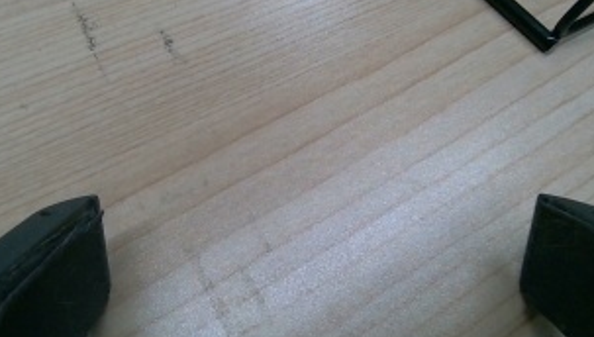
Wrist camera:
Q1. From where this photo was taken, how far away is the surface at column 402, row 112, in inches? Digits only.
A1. 4.8

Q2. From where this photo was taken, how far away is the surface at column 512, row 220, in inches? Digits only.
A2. 4.2

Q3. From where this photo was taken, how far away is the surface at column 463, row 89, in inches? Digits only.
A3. 4.9

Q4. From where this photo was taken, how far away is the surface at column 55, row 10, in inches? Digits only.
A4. 5.3

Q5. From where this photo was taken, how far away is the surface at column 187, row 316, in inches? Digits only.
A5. 3.6

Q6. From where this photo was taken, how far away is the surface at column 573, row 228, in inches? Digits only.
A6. 2.9

